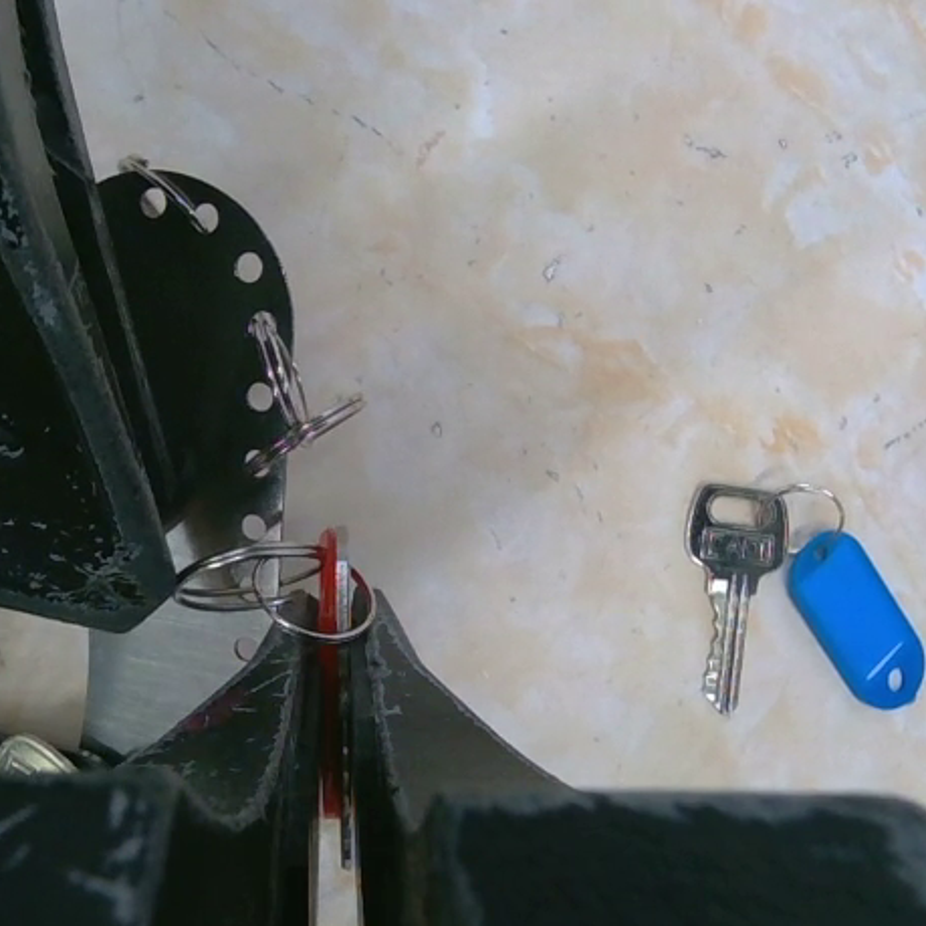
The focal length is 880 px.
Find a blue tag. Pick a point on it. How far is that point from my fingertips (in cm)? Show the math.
Where the fingertips would meet: at (342, 610), depth ~ 14.9 cm
Blue tag: at (838, 590), depth ~ 20.4 cm
Forward = object depth - fingertip depth = 20.4 - 14.9 = 5.5 cm
Right of the fingertips ~ 11.5 cm
Down from the fingertips ~ 0.3 cm
Distance = sqrt(forward**2 + right**2 + down**2) = sqrt(5.5**2 + 11.5**2 + 0.3**2) = 12.8 cm
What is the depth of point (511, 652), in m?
0.193
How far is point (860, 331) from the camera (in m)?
0.215
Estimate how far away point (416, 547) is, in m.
0.190
